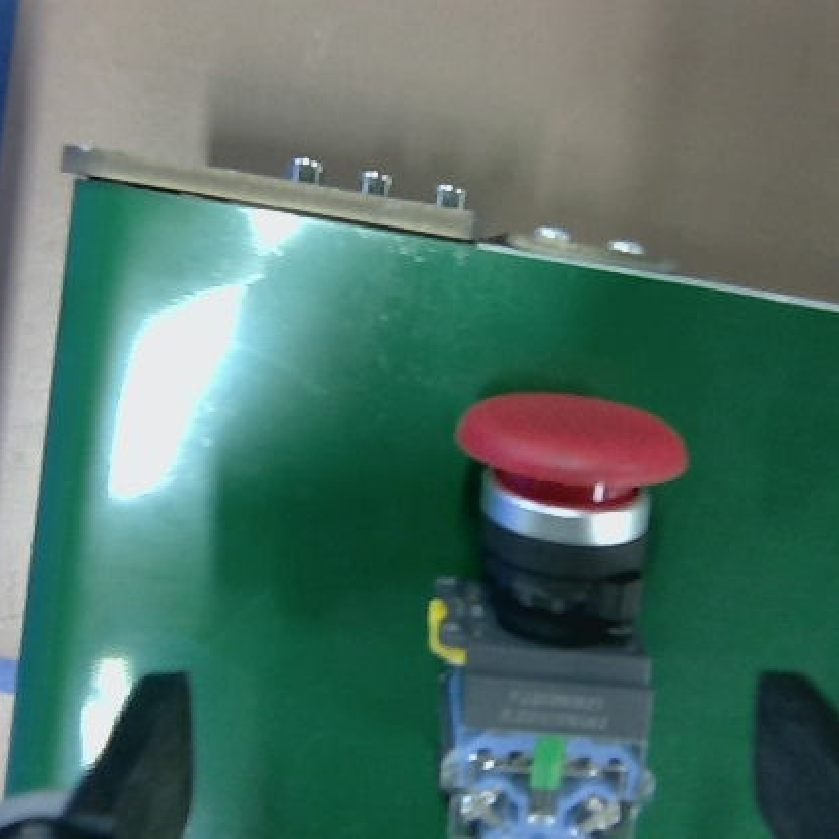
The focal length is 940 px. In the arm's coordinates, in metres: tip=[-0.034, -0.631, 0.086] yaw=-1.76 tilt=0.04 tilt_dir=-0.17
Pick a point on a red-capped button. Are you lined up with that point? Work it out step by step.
Red-capped button: pixel (573, 441)
Going straight down, the gripper lands at: (480, 676)
Error right in the picture: about 0.018 m
Error up in the picture: about 0.040 m
Picture right, in the arm's axes = (cos(yaw), sin(yaw)) = (cos(-1.76), sin(-1.76)) = (-0.188, -0.982)
Picture up, in the arm's axes = (-sin(yaw), cos(yaw)) = (0.982, -0.188)
Move = error right * picture right + error up * picture up = 0.018 * (-0.188, -0.982) + 0.040 * (0.982, -0.188) = (0.036, -0.025) m
Goal = tip + move = (-0.034, -0.631) + (0.036, -0.025) = (0.002, -0.656) m
Distance to move = sqrt(0.036^2 + (-0.025)^2) = 0.044 m
Lined up (within 0.02 m)? 0.044 >= 0.02, so no
